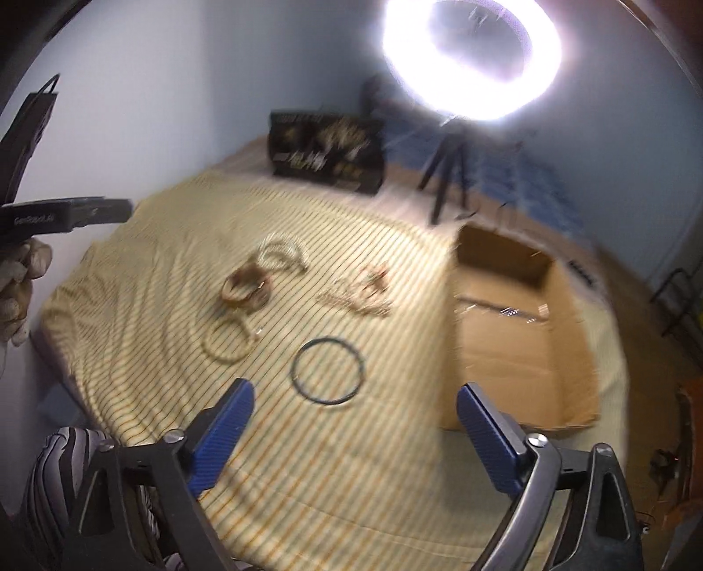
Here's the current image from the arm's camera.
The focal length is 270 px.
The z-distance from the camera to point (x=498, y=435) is 7.1 centimeters.
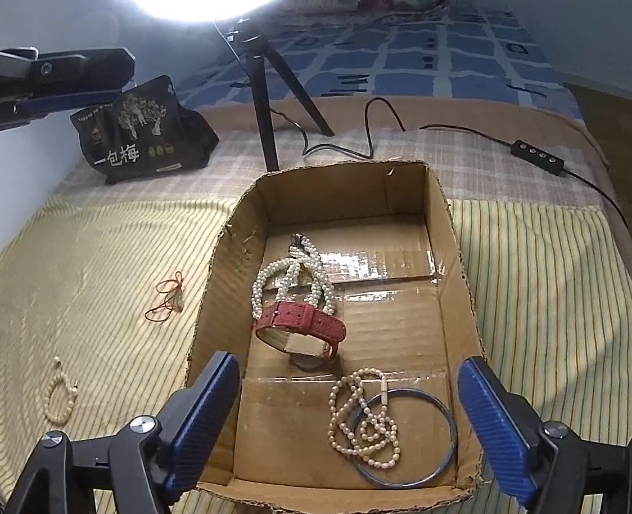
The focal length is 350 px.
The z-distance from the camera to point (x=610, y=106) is 99.8 centimeters.
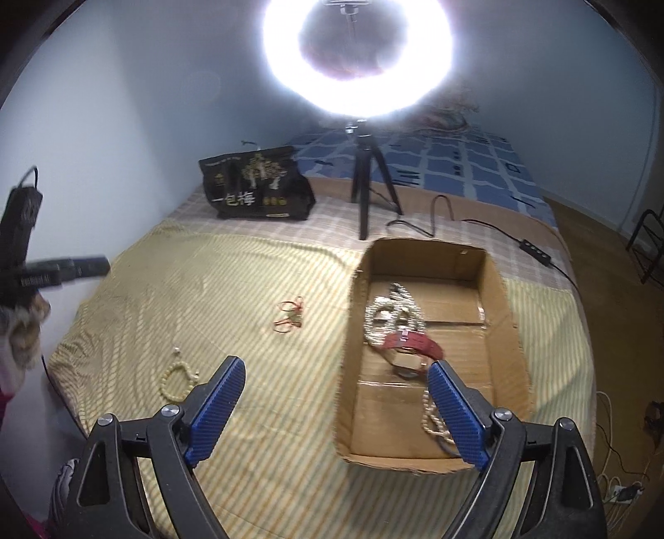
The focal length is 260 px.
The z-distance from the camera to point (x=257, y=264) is 41.3 centimeters.
